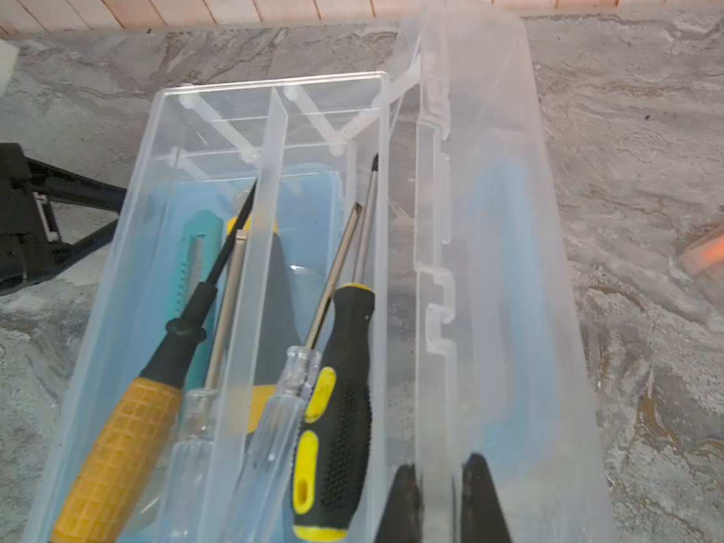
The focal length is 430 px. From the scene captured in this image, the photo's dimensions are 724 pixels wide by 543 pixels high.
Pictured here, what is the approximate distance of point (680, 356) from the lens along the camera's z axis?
0.867ft

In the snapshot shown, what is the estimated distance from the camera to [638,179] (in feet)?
1.04

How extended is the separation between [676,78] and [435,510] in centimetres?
43.5

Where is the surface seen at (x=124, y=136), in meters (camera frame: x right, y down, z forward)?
(-0.245, -0.137, 0.488)

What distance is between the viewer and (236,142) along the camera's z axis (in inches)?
12.22

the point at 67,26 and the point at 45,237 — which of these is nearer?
the point at 45,237

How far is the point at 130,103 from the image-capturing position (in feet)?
1.67

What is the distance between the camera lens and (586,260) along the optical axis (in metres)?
0.30

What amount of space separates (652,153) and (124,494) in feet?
1.34

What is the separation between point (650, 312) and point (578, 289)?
0.169 ft

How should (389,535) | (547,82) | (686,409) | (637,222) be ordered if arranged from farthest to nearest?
1. (547,82)
2. (637,222)
3. (686,409)
4. (389,535)

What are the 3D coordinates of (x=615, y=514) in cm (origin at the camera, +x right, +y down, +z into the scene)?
(15.5, 13.9, 24.5)

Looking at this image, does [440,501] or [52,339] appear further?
[52,339]

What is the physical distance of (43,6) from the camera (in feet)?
1.98

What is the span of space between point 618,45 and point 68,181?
0.46 metres

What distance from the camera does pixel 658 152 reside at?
321 mm

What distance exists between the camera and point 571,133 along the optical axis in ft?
1.15

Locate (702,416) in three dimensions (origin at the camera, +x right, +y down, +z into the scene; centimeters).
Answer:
(22.1, 8.9, 24.9)

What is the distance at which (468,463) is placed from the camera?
0.296 feet

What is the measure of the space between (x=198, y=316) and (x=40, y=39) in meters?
0.57

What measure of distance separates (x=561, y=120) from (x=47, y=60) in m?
0.61

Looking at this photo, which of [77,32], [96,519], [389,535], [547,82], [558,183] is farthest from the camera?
[77,32]

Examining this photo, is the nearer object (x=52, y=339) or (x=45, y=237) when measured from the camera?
(x=45, y=237)
